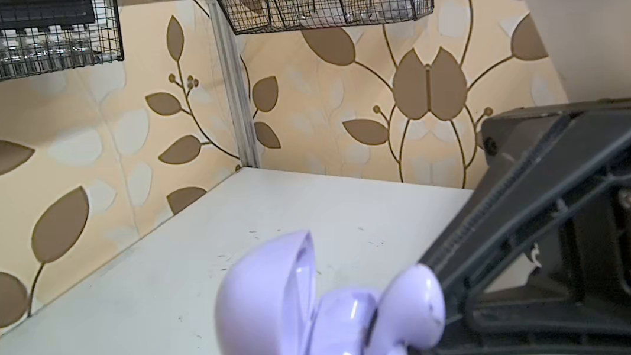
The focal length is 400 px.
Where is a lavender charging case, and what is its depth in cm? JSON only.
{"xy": [290, 342], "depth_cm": 6.8}
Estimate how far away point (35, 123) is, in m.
0.60
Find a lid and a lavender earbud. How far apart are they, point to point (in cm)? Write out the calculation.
Lid: at (266, 296), depth ~ 6.8 cm
Lavender earbud: at (408, 320), depth ~ 7.7 cm
Offset in the image plane ~ 2.7 cm
Depth offset = 7.7 - 6.8 = 0.9 cm
Straight-line distance = sqrt(offset in the image plane**2 + depth offset**2) = sqrt(2.7**2 + 0.9**2) = 2.8 cm
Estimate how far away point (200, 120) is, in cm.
89.2
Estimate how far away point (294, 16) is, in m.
0.77
